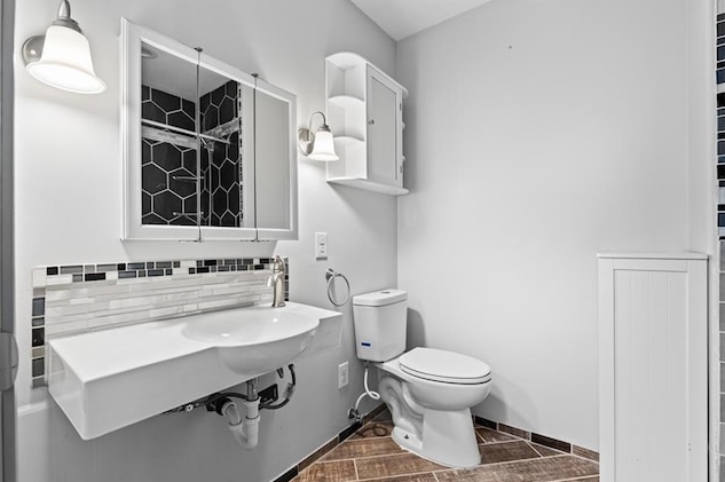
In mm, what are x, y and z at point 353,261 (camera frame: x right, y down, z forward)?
(-50, 113, 2088)

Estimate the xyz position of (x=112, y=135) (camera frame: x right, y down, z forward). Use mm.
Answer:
(-752, -317, 1146)

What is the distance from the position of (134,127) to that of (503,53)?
1.87 metres

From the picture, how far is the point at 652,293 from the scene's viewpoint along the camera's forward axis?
1424mm

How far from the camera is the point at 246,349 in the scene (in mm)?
981

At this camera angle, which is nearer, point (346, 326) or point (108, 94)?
point (108, 94)

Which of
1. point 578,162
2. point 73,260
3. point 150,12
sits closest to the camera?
point 73,260

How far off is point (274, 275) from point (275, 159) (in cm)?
49

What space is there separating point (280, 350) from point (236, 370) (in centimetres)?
12

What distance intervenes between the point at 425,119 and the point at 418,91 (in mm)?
199

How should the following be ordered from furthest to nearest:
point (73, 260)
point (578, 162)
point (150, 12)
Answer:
1. point (578, 162)
2. point (150, 12)
3. point (73, 260)

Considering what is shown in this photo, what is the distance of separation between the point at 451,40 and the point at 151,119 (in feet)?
5.88

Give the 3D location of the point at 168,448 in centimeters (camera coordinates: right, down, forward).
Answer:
(-64, 68, 125)

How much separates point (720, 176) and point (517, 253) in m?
0.95

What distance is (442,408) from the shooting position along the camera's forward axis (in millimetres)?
1763

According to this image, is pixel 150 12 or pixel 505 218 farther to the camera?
pixel 505 218

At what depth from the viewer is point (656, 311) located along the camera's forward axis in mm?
1419

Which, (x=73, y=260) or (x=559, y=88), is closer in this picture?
(x=73, y=260)

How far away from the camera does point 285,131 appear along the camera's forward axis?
1.67 meters

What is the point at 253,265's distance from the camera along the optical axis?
154 centimetres

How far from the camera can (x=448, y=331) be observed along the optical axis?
2281 millimetres

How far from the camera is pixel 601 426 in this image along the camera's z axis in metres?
1.52

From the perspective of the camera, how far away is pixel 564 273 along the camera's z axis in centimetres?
190
